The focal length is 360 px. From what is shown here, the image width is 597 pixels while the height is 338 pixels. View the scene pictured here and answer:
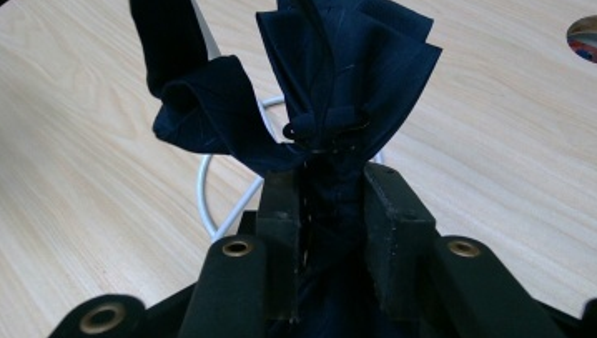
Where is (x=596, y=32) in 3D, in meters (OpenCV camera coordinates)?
(0.234, -0.107, 0.283)

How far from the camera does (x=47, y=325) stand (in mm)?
246

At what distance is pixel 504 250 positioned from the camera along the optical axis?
217mm

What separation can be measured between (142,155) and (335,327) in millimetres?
251

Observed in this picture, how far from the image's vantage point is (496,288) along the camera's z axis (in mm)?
60

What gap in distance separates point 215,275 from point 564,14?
0.345 meters

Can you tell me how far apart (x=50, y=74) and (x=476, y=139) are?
39.5 centimetres

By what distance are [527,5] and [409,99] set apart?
0.911 feet

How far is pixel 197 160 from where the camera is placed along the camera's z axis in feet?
0.926

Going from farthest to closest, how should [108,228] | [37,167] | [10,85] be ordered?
1. [10,85]
2. [37,167]
3. [108,228]

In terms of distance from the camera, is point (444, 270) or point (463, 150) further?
point (463, 150)

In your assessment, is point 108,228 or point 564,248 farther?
point 108,228

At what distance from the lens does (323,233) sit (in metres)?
0.095

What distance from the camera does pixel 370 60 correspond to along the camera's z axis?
0.097 meters

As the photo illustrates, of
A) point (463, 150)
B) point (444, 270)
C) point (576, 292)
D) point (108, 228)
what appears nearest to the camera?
point (444, 270)

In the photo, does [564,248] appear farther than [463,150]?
No

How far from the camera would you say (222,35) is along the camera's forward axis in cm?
34.2

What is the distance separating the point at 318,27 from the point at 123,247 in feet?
0.771

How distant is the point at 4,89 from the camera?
0.362m

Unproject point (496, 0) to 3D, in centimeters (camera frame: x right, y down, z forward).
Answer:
(16.6, -14.1, 30.1)

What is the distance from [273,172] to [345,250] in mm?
28

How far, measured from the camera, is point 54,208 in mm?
288

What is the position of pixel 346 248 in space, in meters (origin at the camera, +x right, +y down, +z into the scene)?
(0.013, 0.021, 0.094)
